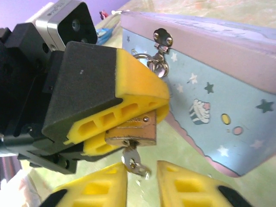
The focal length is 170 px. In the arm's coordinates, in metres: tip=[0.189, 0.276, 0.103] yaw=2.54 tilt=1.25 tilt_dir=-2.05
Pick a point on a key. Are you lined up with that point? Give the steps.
Key: at (134, 163)
Spot straight below the gripper: (142, 169)
Gap right in the image ≈ -0.002 m
Gap up in the image ≈ 0.001 m
Image right, in the arm's axes = (cos(yaw), sin(yaw)) = (cos(2.54), sin(2.54)) = (-0.824, 0.566)
Image up, in the arm's axes = (-sin(yaw), cos(yaw)) = (-0.566, -0.824)
Move = gap right × image right + gap up × image up = -0.002 × (-0.824, 0.566) + 0.001 × (-0.566, -0.824) = (0.001, -0.002) m
New position = tip + move = (0.189, 0.276) + (0.001, -0.002) = (0.190, 0.274) m
Length of the move = √(0.001² + (-0.002)²) = 0.002 m
Lined up (within 0.02 m)? 0.002 < 0.02, so yes
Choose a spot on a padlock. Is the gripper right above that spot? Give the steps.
Padlock: at (131, 133)
Spot straight below the gripper: (142, 169)
Gap right in the image ≈ 0.000 m
Gap up in the image ≈ 0.014 m
Image right, in the arm's axes = (cos(yaw), sin(yaw)) = (cos(2.54), sin(2.54)) = (-0.824, 0.566)
Image up, in the arm's axes = (-sin(yaw), cos(yaw)) = (-0.566, -0.824)
Move = gap right × image right + gap up × image up = 0.000 × (-0.824, 0.566) + 0.014 × (-0.566, -0.824) = (-0.008, -0.012) m
New position = tip + move = (0.189, 0.276) + (-0.008, -0.012) = (0.181, 0.264) m
Length of the move = √((-0.008)² + (-0.012)²) = 0.014 m
Lined up (within 0.02 m)? 0.014 < 0.02, so yes
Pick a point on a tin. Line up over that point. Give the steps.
Tin: at (207, 107)
Spot straight below the gripper: (142, 169)
Gap right in the image ≈ 0.044 m
Gap up in the image ≈ 0.026 m
Image right, in the arm's axes = (cos(yaw), sin(yaw)) = (cos(2.54), sin(2.54)) = (-0.824, 0.566)
Image up, in the arm's axes = (-sin(yaw), cos(yaw)) = (-0.566, -0.824)
Move = gap right × image right + gap up × image up = 0.044 × (-0.824, 0.566) + 0.026 × (-0.566, -0.824) = (-0.051, 0.003) m
New position = tip + move = (0.189, 0.276) + (-0.051, 0.003) = (0.138, 0.279) m
Length of the move = √((-0.051)² + 0.003²) = 0.051 m
Lined up before moving (within 0.02 m)? 0.051 ≥ 0.02, so no
